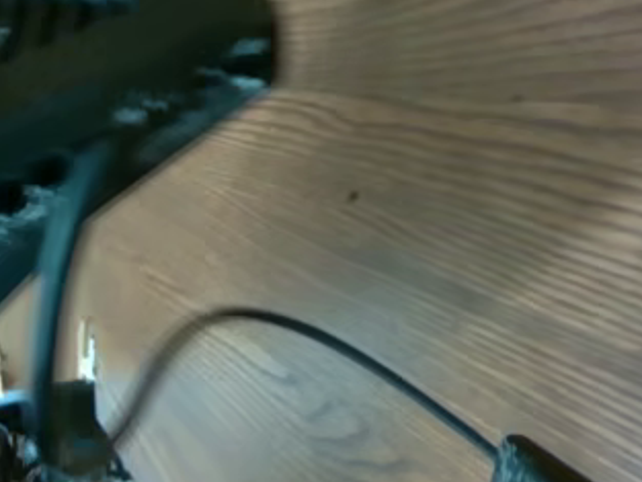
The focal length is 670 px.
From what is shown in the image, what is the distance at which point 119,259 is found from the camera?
0.663 metres

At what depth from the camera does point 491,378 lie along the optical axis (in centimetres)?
26.3

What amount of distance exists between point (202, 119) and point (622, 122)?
0.537 feet

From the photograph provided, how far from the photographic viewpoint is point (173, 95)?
3.08 inches

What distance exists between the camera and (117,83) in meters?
0.073

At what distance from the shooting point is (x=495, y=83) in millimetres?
244

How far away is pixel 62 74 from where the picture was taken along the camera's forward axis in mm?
72

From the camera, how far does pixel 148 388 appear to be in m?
0.631

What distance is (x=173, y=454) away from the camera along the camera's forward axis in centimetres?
59.2

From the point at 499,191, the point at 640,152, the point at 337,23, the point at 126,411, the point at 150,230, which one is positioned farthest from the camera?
the point at 126,411

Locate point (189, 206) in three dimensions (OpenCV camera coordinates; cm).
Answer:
(-10.0, -2.6, 49.5)

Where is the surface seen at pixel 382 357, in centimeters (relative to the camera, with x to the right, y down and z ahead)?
(2.8, 5.5, 31.9)

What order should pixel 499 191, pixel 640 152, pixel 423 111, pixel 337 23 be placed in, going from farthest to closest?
1. pixel 337 23
2. pixel 423 111
3. pixel 499 191
4. pixel 640 152

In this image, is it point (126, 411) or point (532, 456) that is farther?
point (126, 411)

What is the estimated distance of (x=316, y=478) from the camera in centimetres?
38.5

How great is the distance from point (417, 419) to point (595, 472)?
87 millimetres

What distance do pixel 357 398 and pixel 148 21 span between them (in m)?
0.288

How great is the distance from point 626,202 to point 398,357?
13.2cm

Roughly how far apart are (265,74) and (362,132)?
9.16 inches

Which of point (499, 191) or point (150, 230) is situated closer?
point (499, 191)

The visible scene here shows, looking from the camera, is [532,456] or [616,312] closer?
[532,456]

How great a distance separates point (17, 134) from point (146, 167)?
1.7 cm

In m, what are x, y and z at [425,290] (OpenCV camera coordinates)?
(0.043, 0.021, 0.288)
